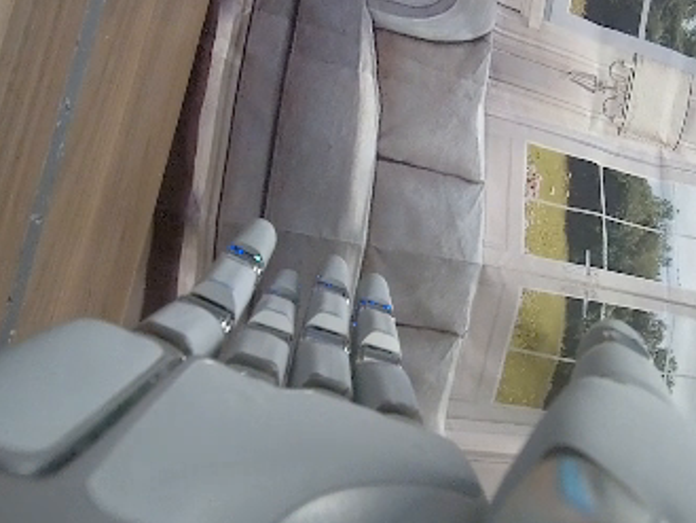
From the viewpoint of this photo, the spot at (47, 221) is 12.7 inches away.
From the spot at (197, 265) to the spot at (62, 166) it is 9.6 inches.
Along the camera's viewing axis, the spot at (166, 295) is 22.3 inches out.
